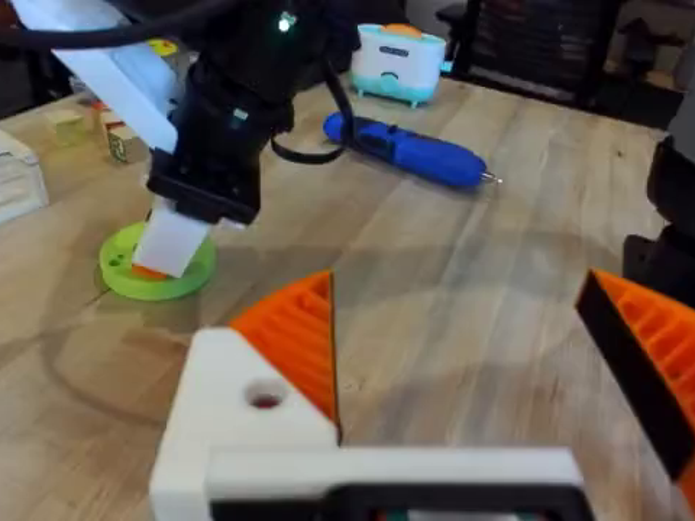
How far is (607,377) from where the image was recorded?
15.67 inches

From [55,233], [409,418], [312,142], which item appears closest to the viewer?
[409,418]

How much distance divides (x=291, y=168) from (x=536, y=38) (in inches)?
56.99

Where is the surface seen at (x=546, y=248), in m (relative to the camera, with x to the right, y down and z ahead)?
(0.199, -0.012, 0.531)

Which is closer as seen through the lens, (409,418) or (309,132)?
(409,418)

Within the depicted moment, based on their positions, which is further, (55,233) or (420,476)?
(55,233)

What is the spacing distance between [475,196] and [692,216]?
0.24 m

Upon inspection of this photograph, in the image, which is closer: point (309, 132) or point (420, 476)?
point (420, 476)

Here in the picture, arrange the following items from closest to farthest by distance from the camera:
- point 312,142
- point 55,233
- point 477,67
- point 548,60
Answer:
point 55,233 < point 312,142 < point 548,60 < point 477,67

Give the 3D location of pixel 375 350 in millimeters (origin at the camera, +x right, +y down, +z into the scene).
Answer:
(21, 67, 389)

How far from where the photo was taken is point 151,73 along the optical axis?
0.953ft

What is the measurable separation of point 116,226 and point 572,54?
1.66 metres

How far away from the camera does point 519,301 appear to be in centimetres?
45.7

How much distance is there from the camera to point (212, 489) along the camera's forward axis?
103 mm

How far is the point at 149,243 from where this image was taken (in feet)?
1.07

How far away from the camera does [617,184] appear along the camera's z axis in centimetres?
66.7

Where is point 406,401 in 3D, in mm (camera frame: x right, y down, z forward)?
(39, 95, 355)

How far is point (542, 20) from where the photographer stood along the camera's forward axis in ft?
5.58

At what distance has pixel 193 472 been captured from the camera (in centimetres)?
11.0

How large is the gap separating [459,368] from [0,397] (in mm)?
303

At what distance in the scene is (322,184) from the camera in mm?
579

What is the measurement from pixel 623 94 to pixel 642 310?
1.87 m

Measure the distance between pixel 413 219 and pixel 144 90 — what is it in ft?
1.06
